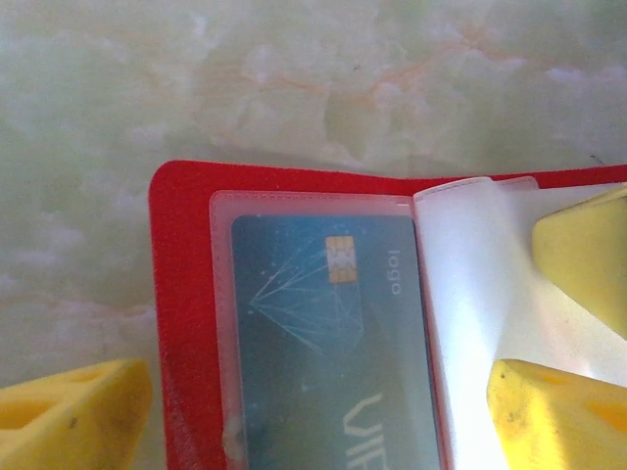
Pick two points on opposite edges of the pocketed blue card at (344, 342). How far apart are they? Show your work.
Physical size: about 4.9 cm
Edges: (239, 349), (424, 337)
Size in pixels = sqrt((424 - 239)^2 + (349 - 337)^2) = 185 px
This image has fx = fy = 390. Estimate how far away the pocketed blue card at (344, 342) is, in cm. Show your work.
Depth = focal length * physical size / size in pixels = 390 * 4.9 / 185 = 10.3 cm
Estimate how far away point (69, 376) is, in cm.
7.9
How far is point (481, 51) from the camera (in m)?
0.13
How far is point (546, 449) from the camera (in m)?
0.07
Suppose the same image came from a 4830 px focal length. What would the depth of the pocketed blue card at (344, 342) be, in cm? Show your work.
Depth = focal length * physical size / size in pixels = 4830 * 4.9 / 185 = 127.9 cm
